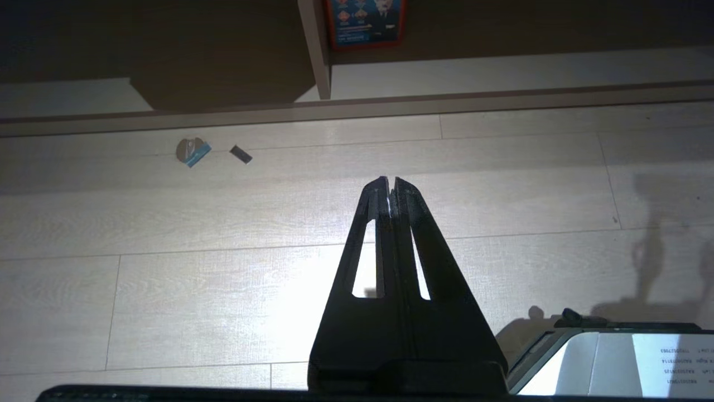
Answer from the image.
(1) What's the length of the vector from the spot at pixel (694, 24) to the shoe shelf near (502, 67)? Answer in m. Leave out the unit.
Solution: 0.364
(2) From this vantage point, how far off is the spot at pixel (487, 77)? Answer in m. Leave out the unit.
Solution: 0.664
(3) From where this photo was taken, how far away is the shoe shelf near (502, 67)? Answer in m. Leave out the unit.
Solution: 0.667
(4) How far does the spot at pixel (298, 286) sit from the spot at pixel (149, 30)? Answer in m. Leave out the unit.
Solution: 0.570
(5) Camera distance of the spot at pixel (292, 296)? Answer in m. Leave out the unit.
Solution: 0.644
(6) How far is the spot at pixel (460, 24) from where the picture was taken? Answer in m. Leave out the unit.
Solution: 0.690
